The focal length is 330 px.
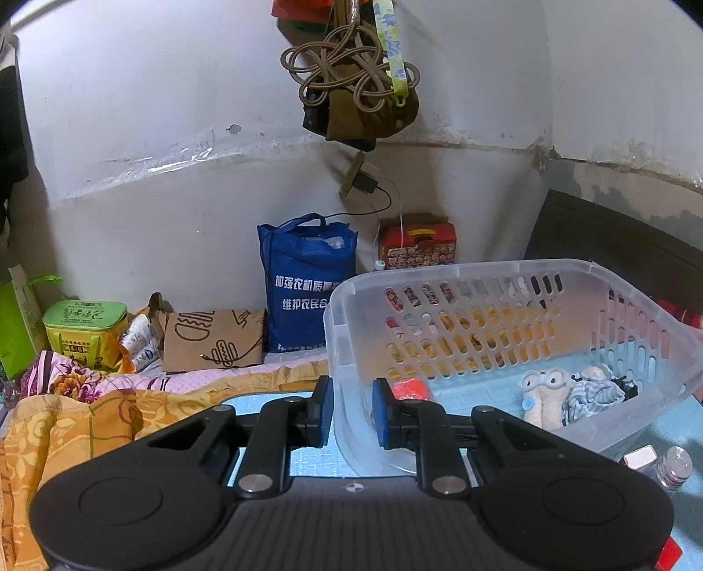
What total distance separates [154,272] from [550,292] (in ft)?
2.990

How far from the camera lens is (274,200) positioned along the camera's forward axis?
825 mm

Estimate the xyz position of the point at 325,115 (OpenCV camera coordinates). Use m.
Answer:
(-0.056, -0.415, 0.595)

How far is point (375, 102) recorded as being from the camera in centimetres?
57.2

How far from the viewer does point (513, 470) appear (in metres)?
0.062

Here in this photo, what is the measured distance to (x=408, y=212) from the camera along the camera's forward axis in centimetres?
96.8

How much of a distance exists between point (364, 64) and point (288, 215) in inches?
17.74

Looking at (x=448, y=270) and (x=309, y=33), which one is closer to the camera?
(x=448, y=270)

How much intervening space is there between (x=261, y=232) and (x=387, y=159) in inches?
16.30

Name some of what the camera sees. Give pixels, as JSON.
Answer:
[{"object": "clear basket", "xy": [505, 282]}, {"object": "tabletop", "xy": [315, 462]}]

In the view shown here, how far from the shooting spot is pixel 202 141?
0.688 m

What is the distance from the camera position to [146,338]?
2.581ft

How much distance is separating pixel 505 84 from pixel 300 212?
854 millimetres

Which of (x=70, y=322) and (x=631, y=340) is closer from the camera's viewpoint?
(x=631, y=340)

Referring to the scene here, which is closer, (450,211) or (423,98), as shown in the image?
(423,98)

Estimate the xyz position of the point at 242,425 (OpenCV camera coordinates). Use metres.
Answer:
(-0.033, 0.034, 0.092)

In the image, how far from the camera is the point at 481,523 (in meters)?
0.049

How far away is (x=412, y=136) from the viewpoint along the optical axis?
2.816ft
